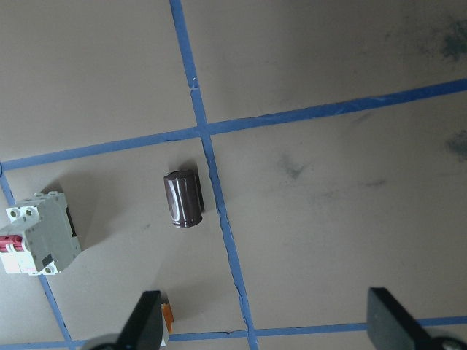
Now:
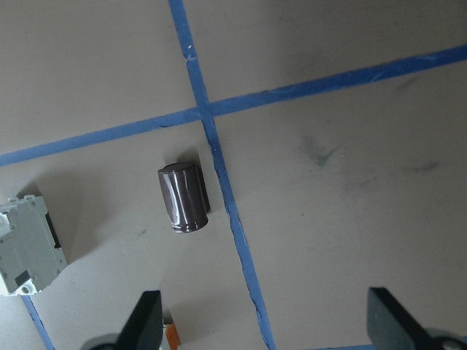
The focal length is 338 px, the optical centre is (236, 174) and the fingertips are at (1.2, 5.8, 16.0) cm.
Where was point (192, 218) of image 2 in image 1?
[189, 216]
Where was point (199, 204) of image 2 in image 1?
[195, 205]
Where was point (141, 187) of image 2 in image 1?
[148, 189]
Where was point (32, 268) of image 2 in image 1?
[54, 252]
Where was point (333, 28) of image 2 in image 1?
[306, 72]
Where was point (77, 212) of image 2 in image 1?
[93, 207]
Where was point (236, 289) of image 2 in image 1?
[223, 276]
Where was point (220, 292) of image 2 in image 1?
[209, 278]
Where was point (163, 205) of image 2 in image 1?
[166, 205]
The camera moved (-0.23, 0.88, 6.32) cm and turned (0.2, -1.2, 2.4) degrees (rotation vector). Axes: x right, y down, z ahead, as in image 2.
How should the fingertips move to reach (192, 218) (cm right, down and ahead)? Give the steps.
Same point in image 1: (189, 216)
Lens distortion: small
Corrected for the turn = (189, 216) rotated by (-0.2, 1.2, -2.4) degrees = (198, 219)
Shift in x = 198 − 192 = 6 px, too small to triangulate
Estimated depth ≈ 26.0 cm
Right of the camera = (x − centre x) × depth / focal length = (192 − 236) × 26.0 / 338 = -3.4 cm
Down from the camera = (y − centre y) × depth / focal length = (218 − 174) × 26.0 / 338 = 3.4 cm
Offset = (right, down, depth) − fingertips = (-3.4, 3.4, 26.0) − (1.2, 5.8, 16.0) = (-4.6, -2.4, 10.0) cm
Would closing now pinch that exact spot? no
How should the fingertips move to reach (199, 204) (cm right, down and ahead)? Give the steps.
Same point in image 1: (195, 205)
Lens distortion: small
Corrected for the turn = (195, 205) rotated by (-0.2, 1.2, -2.4) degrees = (204, 208)
Shift in x = 204 − 199 = 5 px, too small to triangulate
Estimated depth ≈ 26.2 cm
Right of the camera = (x − centre x) × depth / focal length = (199 − 236) × 26.2 / 338 = -2.9 cm
Down from the camera = (y − centre y) × depth / focal length = (204 − 174) × 26.2 / 338 = 2.3 cm
Offset = (right, down, depth) − fingertips = (-2.9, 2.3, 26.2) − (1.2, 5.8, 16.0) = (-4.1, -3.5, 10.2) cm
Would closing now pinch that exact spot? no
